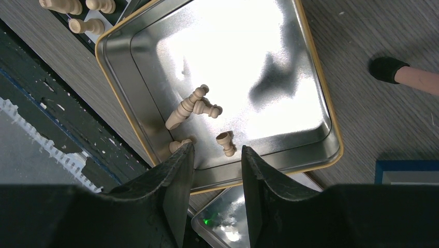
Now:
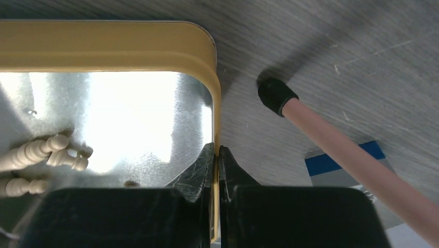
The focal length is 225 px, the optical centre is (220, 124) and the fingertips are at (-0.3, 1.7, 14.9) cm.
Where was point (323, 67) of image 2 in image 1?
[429, 63]
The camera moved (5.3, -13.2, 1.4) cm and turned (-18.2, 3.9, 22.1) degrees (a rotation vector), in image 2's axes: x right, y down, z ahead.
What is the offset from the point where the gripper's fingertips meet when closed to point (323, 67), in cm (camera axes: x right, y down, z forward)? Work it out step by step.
Match in image 1: (429, 63)
Lens distortion: small
Corrected for the turn = (429, 63) rotated by (18.2, -3.9, -22.1) degrees = (385, -105)
Disparity in y = -105 − 67 = -172 px
Pixels from centre = -105 − 124 = -229 px
Depth = (focal length × move down − pixels from centre × move ahead) / disparity = (225 × (-13.2) − (-229) × 1.4) / (-172) = (-2970 − (-320.6)) / (-172) = -2649.4 / (-172) = 15.4 cm
Right of the camera = (x − centre x) × depth / focal length = (323 − 220) × 15.4 / 225 = 7.0 cm
Down from the camera = (y − centre y) × depth / focal length = (67 − 124) × 15.4 / 225 = -3.9 cm
From the fingertips = (right, down, depth) − fingertips = (7.0, -3.9, 15.4) − (-0.3, 1.7, 14.9) = (7.3, -5.6, 0.5) cm
Would closing now pinch that exact spot? no
